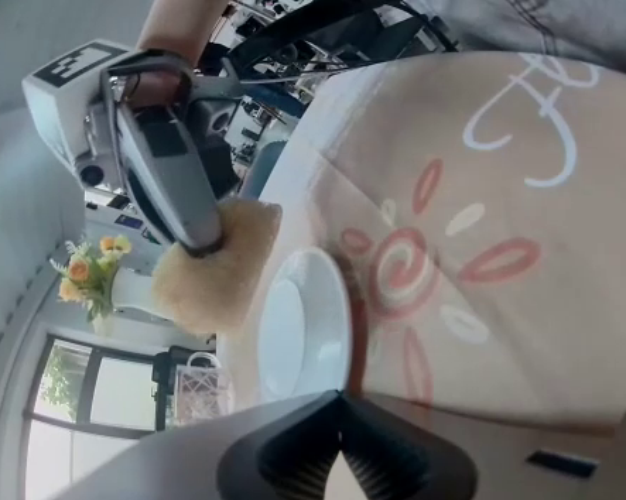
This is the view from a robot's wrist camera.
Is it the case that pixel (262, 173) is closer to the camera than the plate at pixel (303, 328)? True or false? false
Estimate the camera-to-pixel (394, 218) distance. about 0.107 meters
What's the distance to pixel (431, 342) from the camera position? about 0.066 meters
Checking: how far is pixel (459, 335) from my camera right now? about 0.058 meters
